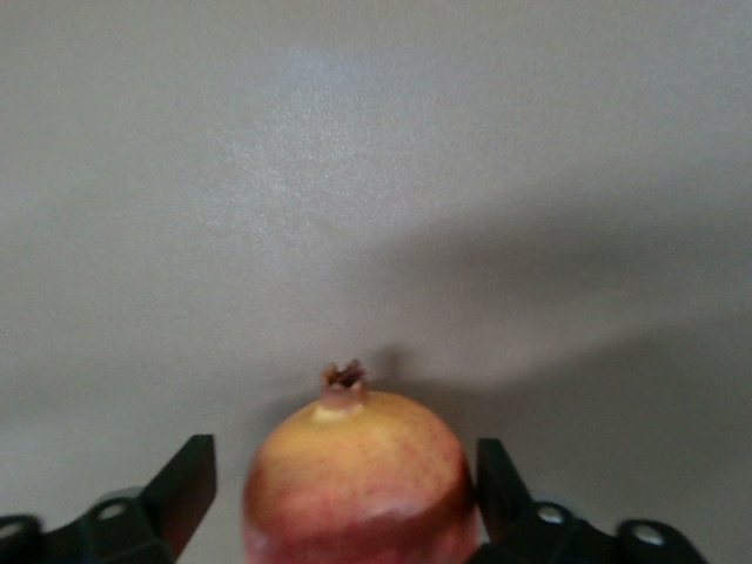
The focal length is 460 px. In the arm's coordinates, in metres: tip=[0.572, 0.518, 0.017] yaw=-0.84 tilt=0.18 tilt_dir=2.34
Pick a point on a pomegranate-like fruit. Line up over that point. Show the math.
Pomegranate-like fruit: at (358, 481)
Where the gripper would land: (349, 449)
Gap right in the image ≈ 0.012 m
Gap up in the image ≈ 0.011 m (measured parallel to the ground, though from here the point appears below the landing spot)
Image right, in the arm's axes = (cos(yaw), sin(yaw)) = (cos(-0.84), sin(-0.84)) = (0.667, -0.745)
Image up, in the arm's axes = (-sin(yaw), cos(yaw)) = (0.745, 0.667)
Move = gap right × image right + gap up × image up = 0.012 × (0.667, -0.745) + 0.011 × (0.745, 0.667) = (0.016, -0.002) m
New position = tip + move = (0.572, 0.518) + (0.016, -0.002) = (0.588, 0.516) m
Distance to move = √(0.016² + (-0.002)²) = 0.016 m
Lined up before the move (within 0.02 m)? 0.016 < 0.02, so yes
